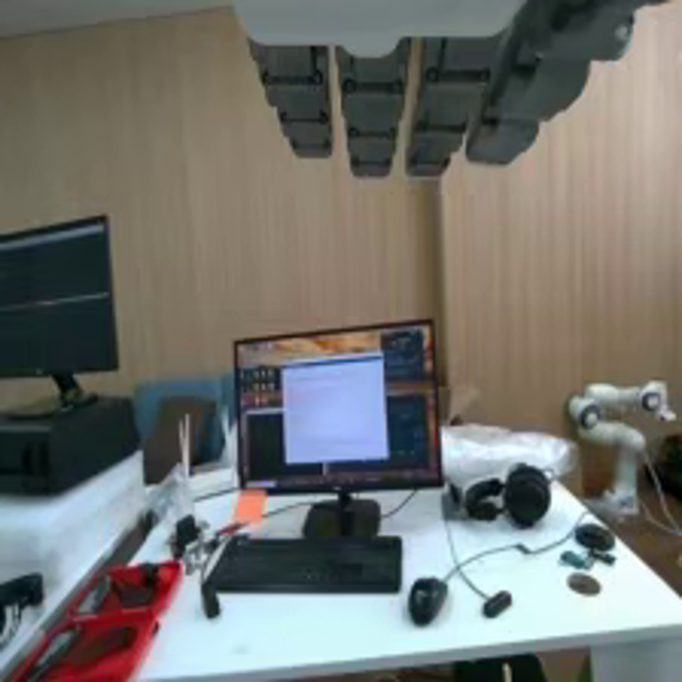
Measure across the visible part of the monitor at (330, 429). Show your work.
Physical span ≈ 52.8 cm
Endpoints: (237, 434), (435, 425)
Span in the image = √((435 - 237)² + (434 - 425)²) = 198 px
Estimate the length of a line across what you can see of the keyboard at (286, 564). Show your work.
Physical span ≈ 43.2 cm
Endpoints: (217, 564), (400, 564)
Span in the image = 400 - 217 = 183 px
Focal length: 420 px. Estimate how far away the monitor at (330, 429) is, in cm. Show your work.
Distance from the camera = focal length × physical span / span in the image = 420 × 52.8 / 198 = 112.0 cm
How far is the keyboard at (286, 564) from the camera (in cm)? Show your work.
Distance from the camera = focal length × physical span / span in the image = 420 × 43.2 / 183 = 99.1 cm
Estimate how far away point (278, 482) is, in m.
1.116
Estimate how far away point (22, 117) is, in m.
2.835
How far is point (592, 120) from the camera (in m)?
2.581
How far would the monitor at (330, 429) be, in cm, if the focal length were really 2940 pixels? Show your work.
Distance from the camera = focal length × physical span / span in the image = 2940 × 52.8 / 198 = 784.0 cm
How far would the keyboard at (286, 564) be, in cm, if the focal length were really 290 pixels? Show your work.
Distance from the camera = focal length × physical span / span in the image = 290 × 43.2 / 183 = 68.5 cm
